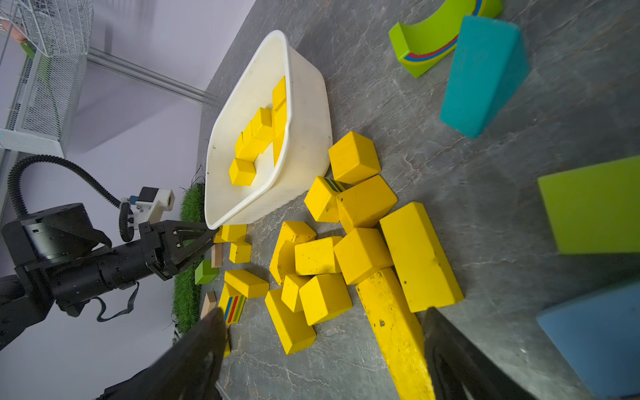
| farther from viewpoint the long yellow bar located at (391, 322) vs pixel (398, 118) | pixel (398, 118) |
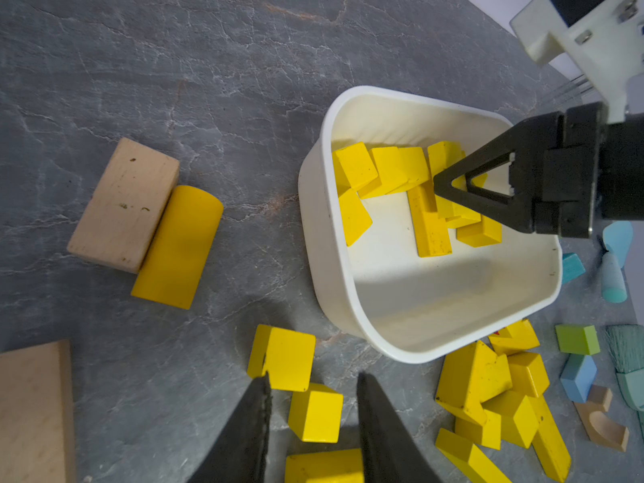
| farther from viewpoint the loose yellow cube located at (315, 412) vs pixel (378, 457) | loose yellow cube located at (315, 412) |
